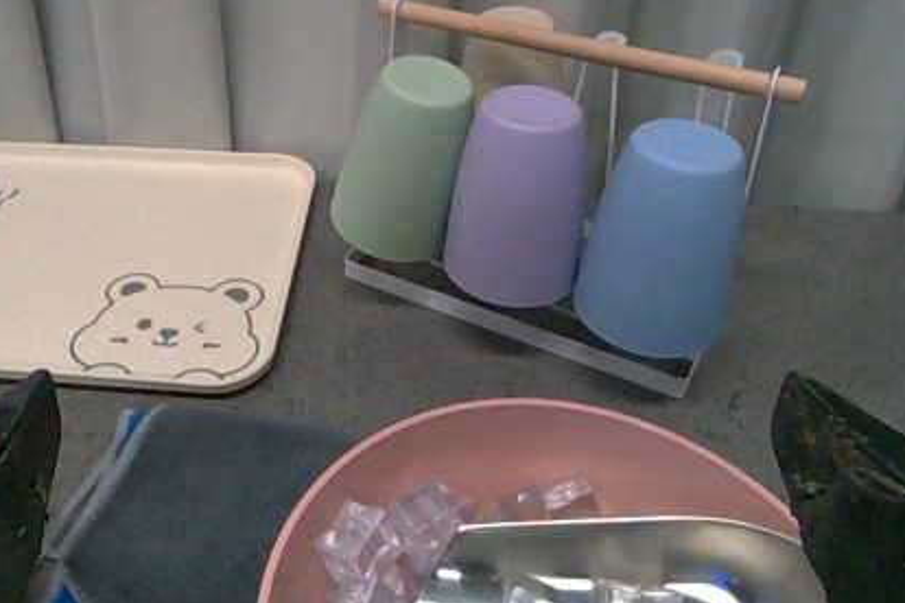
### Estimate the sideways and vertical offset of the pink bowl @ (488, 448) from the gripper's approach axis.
The gripper should go 58 mm right and 200 mm down.

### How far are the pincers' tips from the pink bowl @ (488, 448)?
roughly 278 mm

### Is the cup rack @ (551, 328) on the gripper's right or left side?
For the cup rack, it's right.

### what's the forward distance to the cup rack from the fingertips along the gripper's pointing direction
340 mm in the pointing direction.

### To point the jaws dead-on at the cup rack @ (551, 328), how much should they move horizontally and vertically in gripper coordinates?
To line the gripper up with the cup rack @ (551, 328) in its own frame, it should move 127 mm right and 261 mm down.

